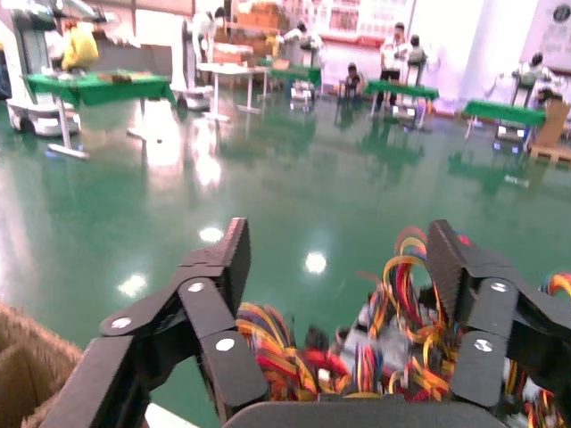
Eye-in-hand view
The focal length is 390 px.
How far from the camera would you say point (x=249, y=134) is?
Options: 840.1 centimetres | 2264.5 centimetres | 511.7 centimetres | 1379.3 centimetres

511.7 centimetres

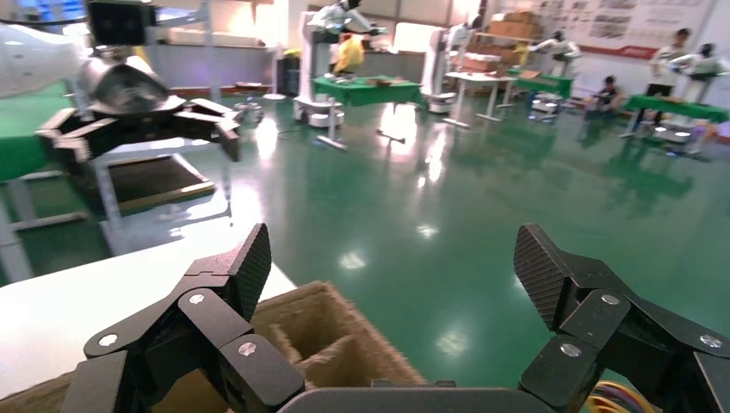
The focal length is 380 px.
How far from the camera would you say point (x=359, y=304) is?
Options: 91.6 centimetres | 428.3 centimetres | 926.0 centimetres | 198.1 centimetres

198.1 centimetres

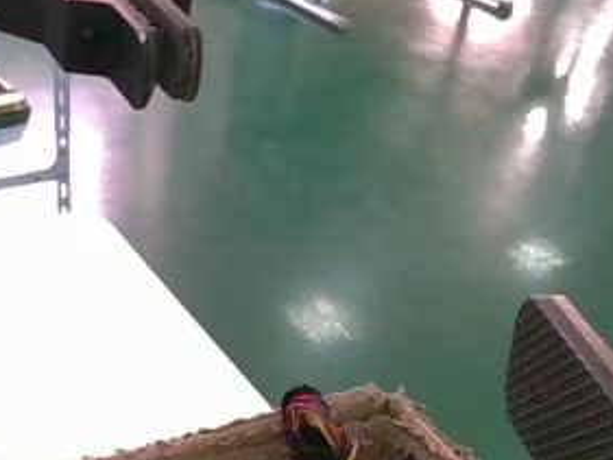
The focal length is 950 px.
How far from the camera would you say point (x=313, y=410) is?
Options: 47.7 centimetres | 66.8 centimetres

47.7 centimetres

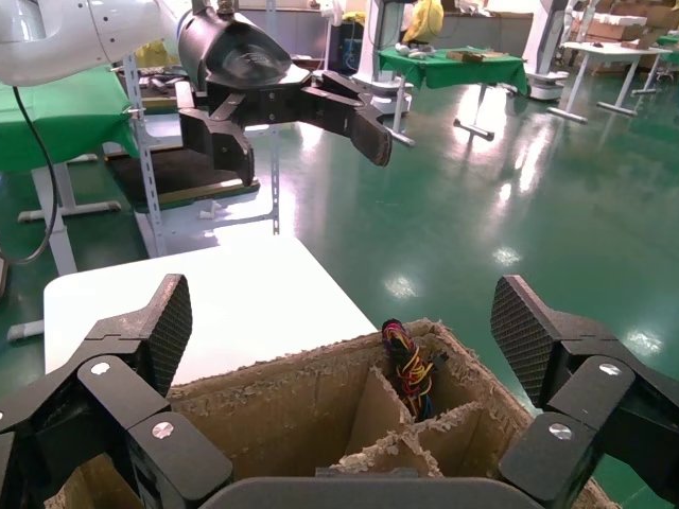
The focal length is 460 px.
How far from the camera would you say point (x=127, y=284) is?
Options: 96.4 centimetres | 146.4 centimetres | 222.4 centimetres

96.4 centimetres

